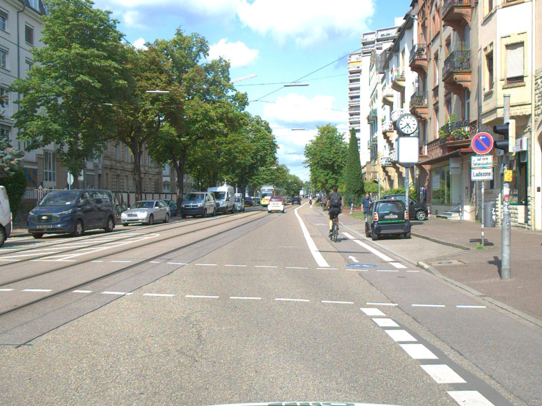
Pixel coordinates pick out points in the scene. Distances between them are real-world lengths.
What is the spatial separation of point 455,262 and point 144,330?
8.27 metres

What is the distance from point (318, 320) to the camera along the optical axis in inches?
265

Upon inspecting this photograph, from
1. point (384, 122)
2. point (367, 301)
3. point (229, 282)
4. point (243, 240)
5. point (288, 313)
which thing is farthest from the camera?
point (384, 122)

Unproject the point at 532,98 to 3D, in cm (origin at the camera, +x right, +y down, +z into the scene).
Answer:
(1006, -382, 2081)

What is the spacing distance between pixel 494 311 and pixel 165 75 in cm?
3595

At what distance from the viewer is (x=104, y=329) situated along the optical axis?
6313 mm

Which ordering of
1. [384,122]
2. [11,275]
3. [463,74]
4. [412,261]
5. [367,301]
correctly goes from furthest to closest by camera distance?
[384,122] → [463,74] → [412,261] → [11,275] → [367,301]

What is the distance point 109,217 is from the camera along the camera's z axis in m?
25.8

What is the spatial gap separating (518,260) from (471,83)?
64.3 feet

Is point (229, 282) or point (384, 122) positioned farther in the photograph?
point (384, 122)

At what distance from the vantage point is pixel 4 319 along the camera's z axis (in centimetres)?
685

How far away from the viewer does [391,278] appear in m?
10.6

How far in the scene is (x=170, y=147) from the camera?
173 ft

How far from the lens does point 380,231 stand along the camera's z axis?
2160 cm

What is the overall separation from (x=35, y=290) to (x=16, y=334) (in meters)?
3.07

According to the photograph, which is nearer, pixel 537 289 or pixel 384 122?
pixel 537 289

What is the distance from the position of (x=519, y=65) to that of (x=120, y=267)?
1744cm

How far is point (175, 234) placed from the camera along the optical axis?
2148 centimetres

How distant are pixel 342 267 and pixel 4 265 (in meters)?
7.61

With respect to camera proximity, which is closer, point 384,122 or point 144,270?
point 144,270

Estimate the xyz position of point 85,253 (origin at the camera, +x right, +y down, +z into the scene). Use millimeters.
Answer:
(-4911, 1289, 14611)

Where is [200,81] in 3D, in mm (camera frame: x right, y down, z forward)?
(-6582, -10824, 50963)

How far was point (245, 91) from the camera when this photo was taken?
2161 inches
